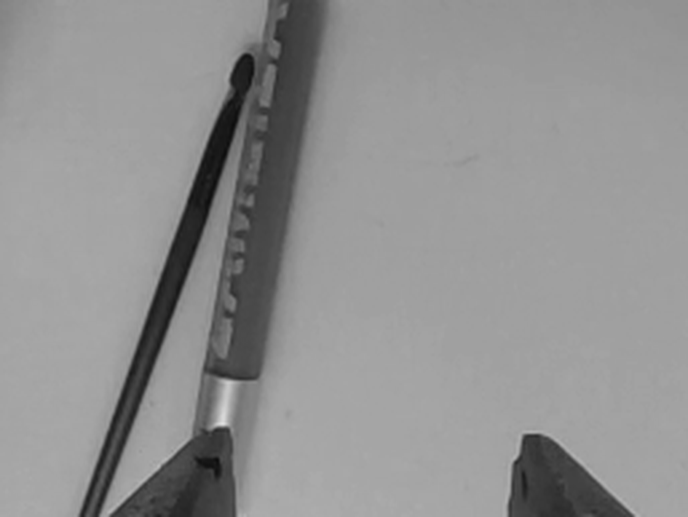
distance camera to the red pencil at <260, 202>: 26.8 cm
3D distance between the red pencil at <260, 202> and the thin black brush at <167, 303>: 3.9 cm
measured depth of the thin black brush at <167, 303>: 28.6 cm
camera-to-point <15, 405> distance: 30.3 cm
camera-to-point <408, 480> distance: 27.1 cm
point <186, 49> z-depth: 28.3 cm
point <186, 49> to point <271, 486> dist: 10.8 cm
